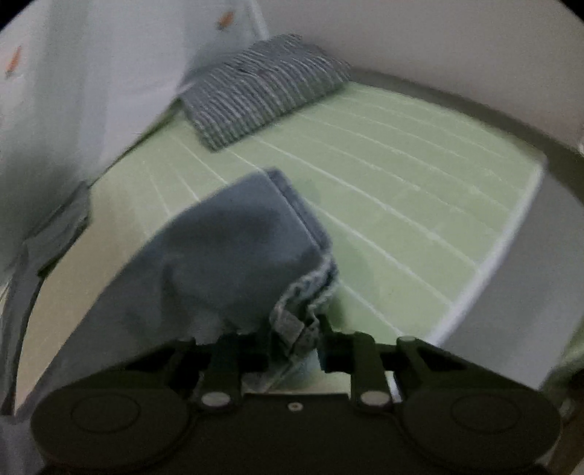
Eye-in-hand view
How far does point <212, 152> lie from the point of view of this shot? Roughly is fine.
14 in
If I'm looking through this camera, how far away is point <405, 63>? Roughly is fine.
13 in
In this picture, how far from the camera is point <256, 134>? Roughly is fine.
14 in
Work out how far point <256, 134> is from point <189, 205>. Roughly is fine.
6 in
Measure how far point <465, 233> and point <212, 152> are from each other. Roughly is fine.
13 in
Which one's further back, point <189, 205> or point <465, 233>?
point <189, 205>
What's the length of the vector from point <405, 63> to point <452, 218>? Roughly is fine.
12 in
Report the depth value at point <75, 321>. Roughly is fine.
9 in
